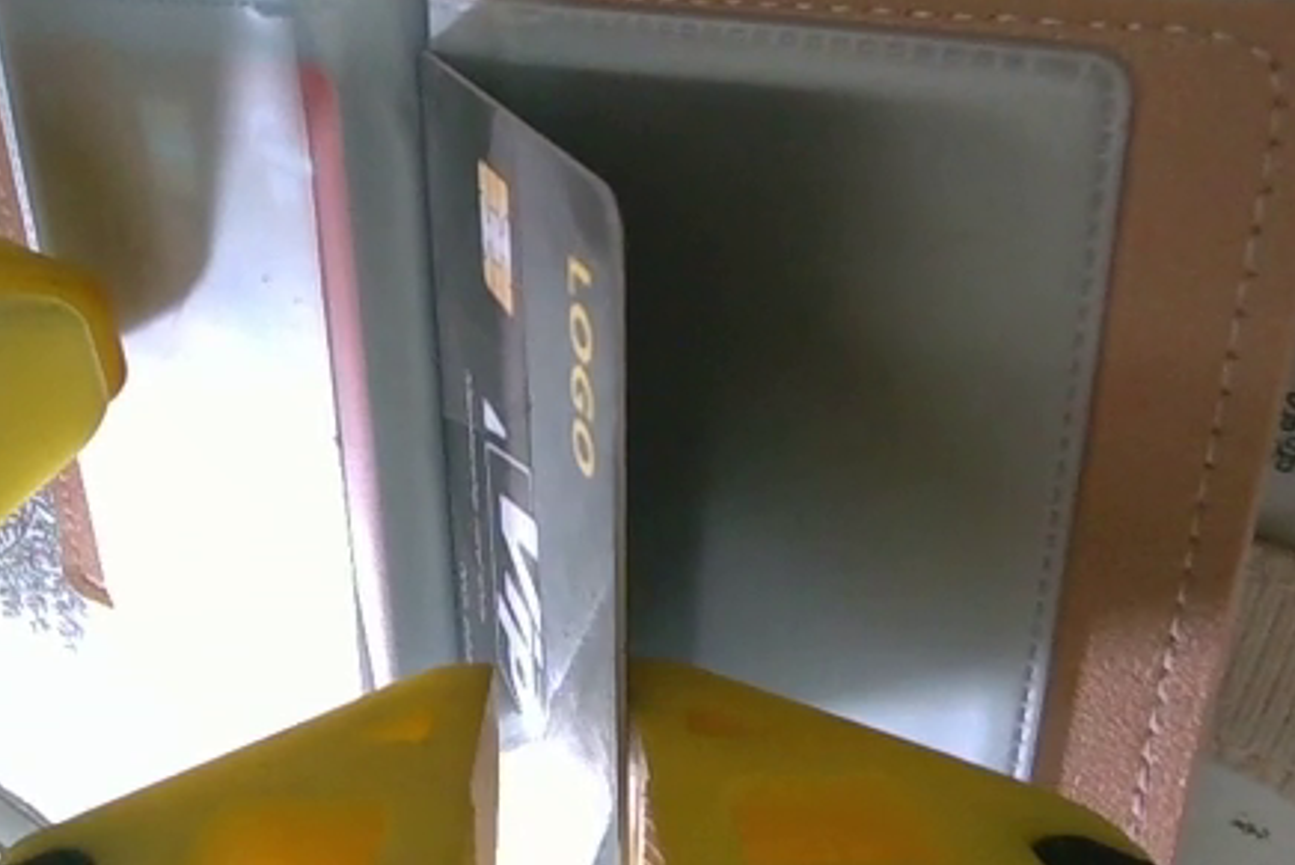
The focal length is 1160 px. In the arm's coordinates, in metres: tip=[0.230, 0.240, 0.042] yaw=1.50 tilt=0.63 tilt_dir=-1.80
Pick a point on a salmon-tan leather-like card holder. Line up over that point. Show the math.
Salmon-tan leather-like card holder: pixel (972, 245)
Where the gripper would land: (724, 551)
Offset right in the picture ≈ 0.021 m
Offset up in the picture ≈ 0.036 m
Picture right, in the arm's axes = (cos(yaw), sin(yaw)) = (cos(1.50), sin(1.50)) = (0.071, 0.997)
Picture up, in the arm's axes = (-sin(yaw), cos(yaw)) = (-0.997, 0.071)
Move = offset right × picture right + offset up × picture up = 0.021 × (0.071, 0.997) + 0.036 × (-0.997, 0.071) = (-0.034, 0.023) m
Goal = tip + move = (0.230, 0.240) + (-0.034, 0.023) = (0.196, 0.263) m
Distance to move = √((-0.034)² + 0.023²) = 0.041 m
Already lined up (within 0.02 m)? 0.041 ≥ 0.02, so no
